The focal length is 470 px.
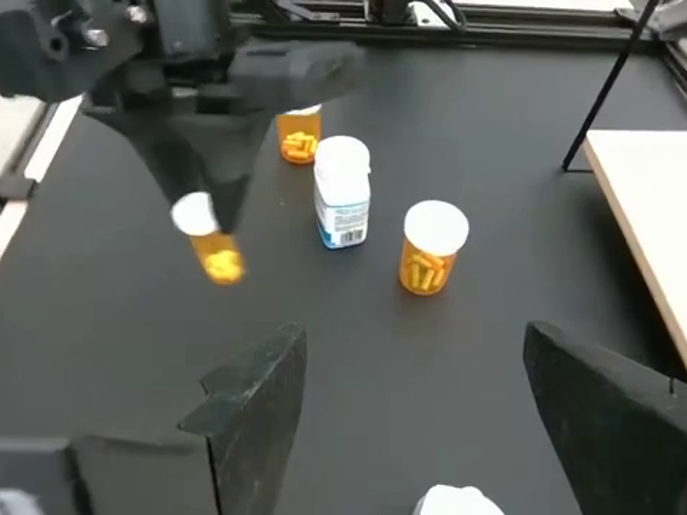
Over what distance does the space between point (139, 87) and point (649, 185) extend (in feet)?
1.29

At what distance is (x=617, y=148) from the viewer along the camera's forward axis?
1.347ft

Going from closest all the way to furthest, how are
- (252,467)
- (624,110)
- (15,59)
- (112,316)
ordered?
(252,467)
(15,59)
(112,316)
(624,110)

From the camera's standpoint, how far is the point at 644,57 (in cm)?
58.8

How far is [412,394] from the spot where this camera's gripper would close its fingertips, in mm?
230

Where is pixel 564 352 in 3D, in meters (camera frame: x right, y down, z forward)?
(0.042, 0.018, 0.085)

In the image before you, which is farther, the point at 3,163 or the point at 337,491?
the point at 3,163

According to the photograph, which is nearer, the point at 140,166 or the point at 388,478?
the point at 388,478

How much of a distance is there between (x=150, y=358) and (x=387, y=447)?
0.18m

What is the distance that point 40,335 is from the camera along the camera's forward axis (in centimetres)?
34.5

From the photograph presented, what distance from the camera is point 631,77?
56.1cm

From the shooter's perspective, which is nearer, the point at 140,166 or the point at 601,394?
the point at 601,394

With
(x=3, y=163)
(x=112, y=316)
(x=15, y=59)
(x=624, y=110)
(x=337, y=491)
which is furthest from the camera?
(x=624, y=110)

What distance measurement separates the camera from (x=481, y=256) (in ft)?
1.29

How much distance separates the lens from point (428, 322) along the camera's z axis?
35.6 centimetres

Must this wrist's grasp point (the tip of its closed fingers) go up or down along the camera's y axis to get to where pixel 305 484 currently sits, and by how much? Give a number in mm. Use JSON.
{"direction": "down", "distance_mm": 122}

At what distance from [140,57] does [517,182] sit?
354 millimetres

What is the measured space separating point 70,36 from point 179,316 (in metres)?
0.23

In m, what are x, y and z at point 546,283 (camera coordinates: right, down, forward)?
(0.170, 0.022, 0.378)

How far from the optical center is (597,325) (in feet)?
1.17

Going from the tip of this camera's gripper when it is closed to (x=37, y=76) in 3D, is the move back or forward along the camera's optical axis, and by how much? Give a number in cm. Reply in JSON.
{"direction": "forward", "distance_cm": 5.2}

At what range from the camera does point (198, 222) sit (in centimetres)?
25.0

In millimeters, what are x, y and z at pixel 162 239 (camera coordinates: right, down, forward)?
(-151, -15, 398)

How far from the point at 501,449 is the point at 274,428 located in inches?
10.56

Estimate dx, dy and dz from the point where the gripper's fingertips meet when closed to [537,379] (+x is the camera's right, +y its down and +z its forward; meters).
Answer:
(0.024, 0.007, -0.013)

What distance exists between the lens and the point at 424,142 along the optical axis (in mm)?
477

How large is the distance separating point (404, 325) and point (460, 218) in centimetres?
9.2
